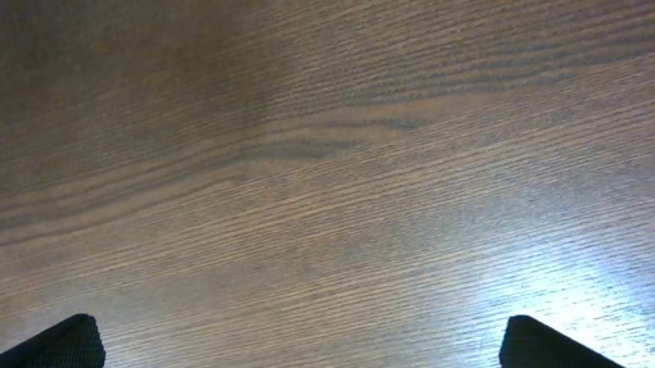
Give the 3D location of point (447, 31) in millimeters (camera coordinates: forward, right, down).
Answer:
(214, 60, -77)

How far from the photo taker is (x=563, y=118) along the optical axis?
0.215 m

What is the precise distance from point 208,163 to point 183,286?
7.3 cm

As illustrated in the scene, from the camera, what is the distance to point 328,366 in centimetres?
23.5

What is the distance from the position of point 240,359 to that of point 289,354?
2.9 cm

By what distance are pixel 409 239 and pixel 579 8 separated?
0.141 m

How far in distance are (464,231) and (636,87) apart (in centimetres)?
10.7

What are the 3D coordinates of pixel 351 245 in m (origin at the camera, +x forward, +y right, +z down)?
(0.228, 0.012, 0.033)

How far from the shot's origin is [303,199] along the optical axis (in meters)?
0.227

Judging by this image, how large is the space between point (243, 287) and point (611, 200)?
0.198 metres

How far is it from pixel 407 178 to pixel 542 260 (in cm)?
8.2

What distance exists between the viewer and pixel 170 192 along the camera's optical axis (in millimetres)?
231

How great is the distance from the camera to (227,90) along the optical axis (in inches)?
8.78

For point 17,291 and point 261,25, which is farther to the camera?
point 17,291

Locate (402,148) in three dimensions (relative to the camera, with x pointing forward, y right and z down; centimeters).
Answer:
(22.1, 3.9, -1.9)

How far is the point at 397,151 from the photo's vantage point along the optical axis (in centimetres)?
22.2

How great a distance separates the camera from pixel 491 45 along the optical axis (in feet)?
0.701

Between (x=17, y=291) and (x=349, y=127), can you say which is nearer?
(x=349, y=127)

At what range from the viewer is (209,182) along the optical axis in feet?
0.750

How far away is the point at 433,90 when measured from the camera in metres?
0.217
